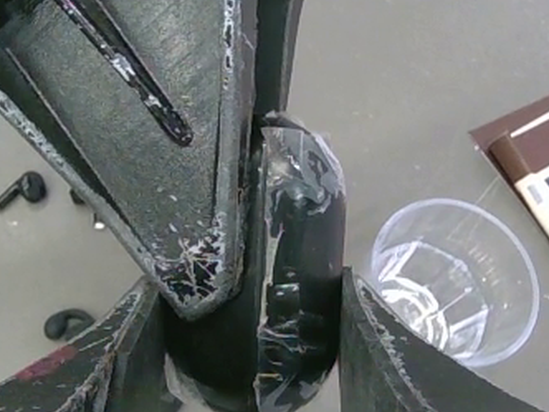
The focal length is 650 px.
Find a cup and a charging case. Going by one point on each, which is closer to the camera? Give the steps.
Cup: at (455, 283), depth ≈ 36.5 cm
Charging case: at (298, 234), depth ≈ 13.0 cm
Depths: 13.0 < 36.5
Closer to the camera: charging case
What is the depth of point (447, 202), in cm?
32.2
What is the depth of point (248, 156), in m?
0.130
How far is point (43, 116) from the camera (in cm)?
12.9
